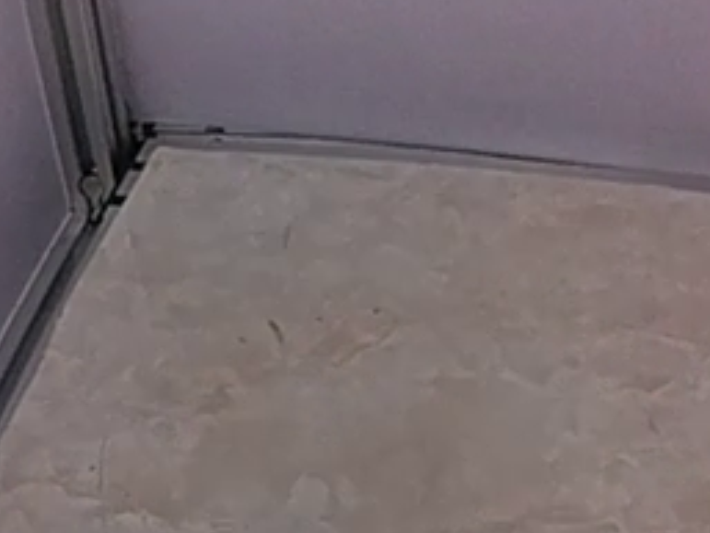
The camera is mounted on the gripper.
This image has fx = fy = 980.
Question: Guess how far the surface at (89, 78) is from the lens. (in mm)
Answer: That's 458 mm.

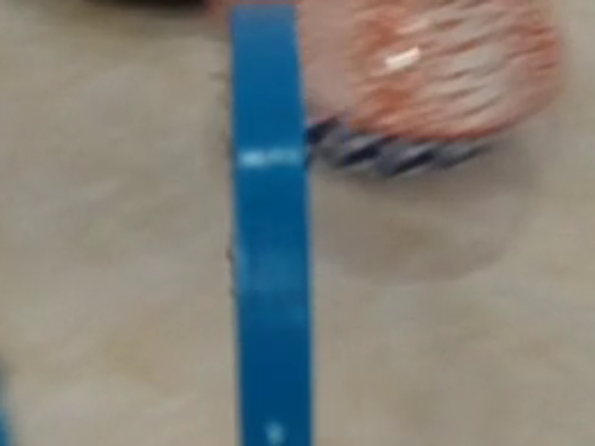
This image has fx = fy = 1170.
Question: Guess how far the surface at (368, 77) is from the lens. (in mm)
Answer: That's 429 mm.

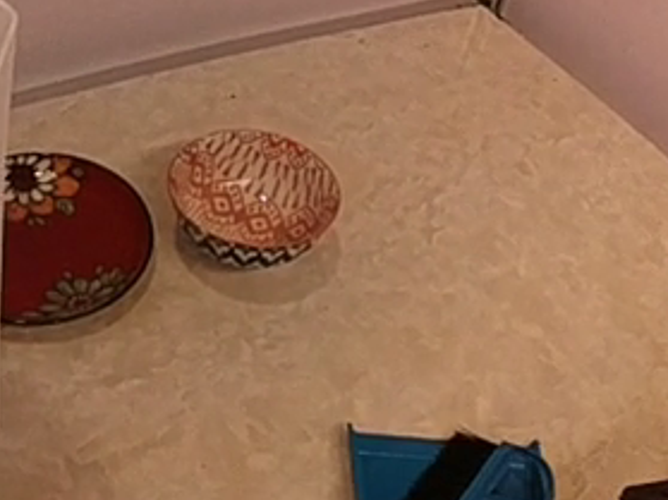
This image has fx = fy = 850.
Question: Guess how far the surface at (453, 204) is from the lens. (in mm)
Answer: That's 688 mm.

